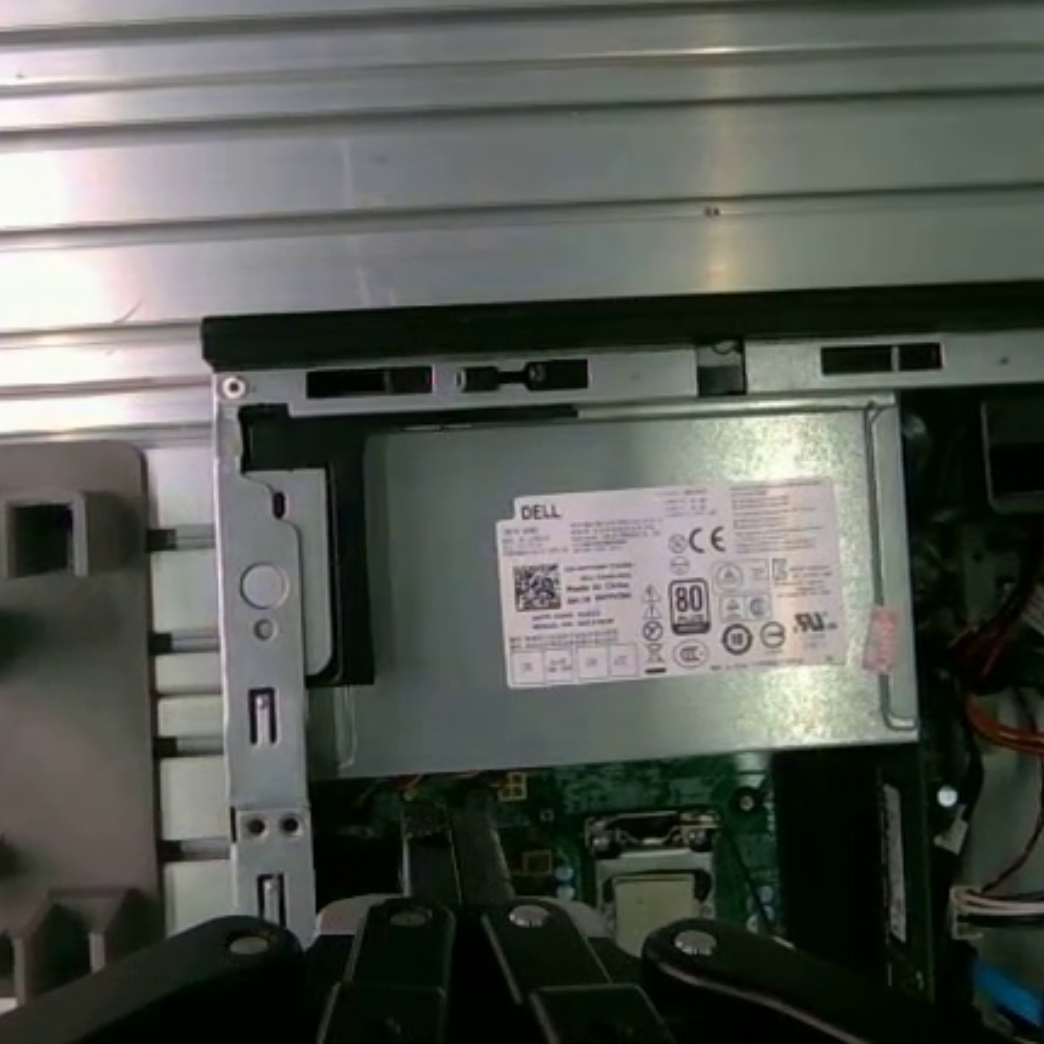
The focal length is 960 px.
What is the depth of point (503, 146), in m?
0.378
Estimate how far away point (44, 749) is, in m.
0.361
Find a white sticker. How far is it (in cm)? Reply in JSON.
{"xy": [671, 581], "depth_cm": 21.4}
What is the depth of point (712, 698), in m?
0.214
